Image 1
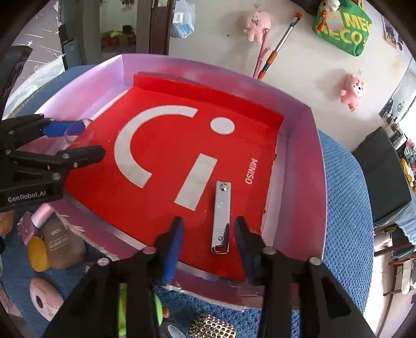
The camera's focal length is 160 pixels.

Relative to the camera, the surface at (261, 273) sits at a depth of 7.1 cm.
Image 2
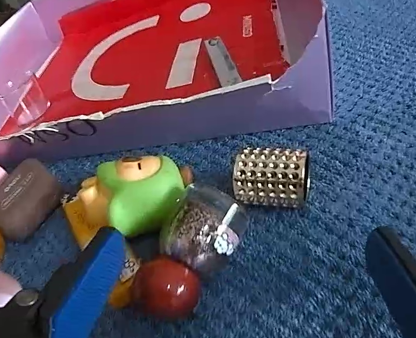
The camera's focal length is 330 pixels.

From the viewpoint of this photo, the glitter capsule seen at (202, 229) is 12.1 cm away.
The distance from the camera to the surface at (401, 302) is 7.5 cm.
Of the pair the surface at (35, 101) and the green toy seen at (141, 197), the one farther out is the surface at (35, 101).
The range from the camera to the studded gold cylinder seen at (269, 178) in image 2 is 12.9 cm.
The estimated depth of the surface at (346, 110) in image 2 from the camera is 16.8 cm.
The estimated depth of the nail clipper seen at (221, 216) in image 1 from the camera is 13.3 cm.
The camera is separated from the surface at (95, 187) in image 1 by 13.2 cm.
